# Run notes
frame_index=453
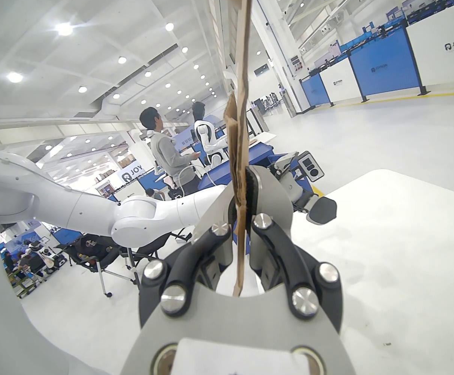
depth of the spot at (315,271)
0.2 feet.
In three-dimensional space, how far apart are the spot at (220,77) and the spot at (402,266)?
24.9 feet.
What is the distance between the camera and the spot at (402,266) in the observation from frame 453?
1.2 feet.
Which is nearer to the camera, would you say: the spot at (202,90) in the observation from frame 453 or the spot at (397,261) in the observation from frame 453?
The spot at (397,261) in the observation from frame 453.
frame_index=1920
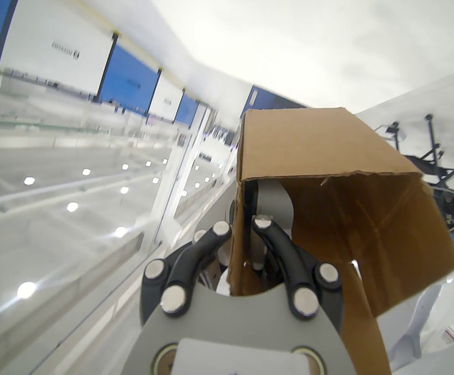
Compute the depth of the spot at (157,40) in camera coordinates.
8.0 feet.
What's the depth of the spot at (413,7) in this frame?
0.5 feet.
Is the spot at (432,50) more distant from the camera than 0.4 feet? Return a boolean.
True
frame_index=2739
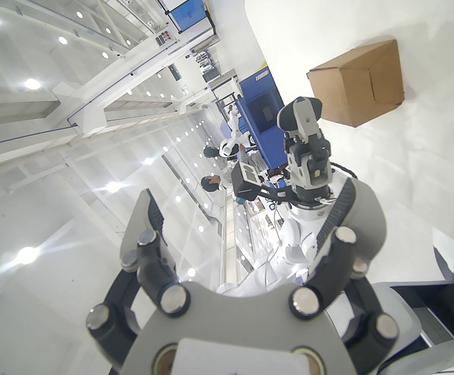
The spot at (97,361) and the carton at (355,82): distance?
15.1 feet.
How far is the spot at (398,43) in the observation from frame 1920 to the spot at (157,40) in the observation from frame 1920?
10.4 feet.
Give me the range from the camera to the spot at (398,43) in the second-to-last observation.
0.7 feet.
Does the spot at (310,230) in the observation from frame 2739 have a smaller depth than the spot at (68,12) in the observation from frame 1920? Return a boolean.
True
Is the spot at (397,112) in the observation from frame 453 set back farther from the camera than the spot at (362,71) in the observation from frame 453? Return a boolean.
False
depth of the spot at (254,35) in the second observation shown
1.2 feet.
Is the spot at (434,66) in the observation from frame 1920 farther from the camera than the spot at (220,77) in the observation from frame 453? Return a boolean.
False
